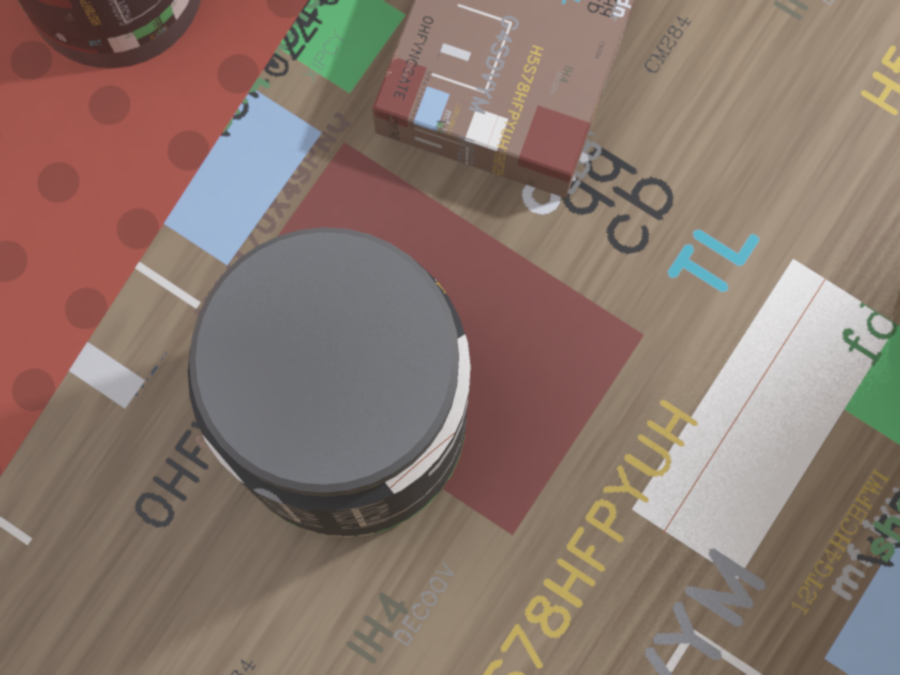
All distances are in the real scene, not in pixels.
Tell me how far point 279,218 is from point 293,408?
0.147m

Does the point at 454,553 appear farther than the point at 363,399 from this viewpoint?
Yes

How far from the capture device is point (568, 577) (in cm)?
56.9

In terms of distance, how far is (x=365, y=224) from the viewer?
0.593 metres

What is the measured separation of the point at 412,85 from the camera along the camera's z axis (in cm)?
57.3

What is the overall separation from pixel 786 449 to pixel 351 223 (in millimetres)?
171

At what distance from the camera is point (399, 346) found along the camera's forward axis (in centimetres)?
46.5

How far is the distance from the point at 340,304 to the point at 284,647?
15.1cm

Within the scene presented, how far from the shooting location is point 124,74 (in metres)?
0.604

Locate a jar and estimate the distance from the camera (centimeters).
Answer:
(332, 380), 46.3 centimeters

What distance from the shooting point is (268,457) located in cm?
45.9

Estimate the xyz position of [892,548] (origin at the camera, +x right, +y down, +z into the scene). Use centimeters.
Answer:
(15.1, 7.2, 57.1)

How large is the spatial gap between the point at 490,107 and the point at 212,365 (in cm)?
16.0

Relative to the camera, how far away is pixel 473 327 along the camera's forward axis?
58.6cm

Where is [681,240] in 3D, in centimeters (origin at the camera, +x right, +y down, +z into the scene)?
(8.2, -3.4, 59.2)

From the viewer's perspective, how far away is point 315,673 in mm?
562

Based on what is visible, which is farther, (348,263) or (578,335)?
(578,335)
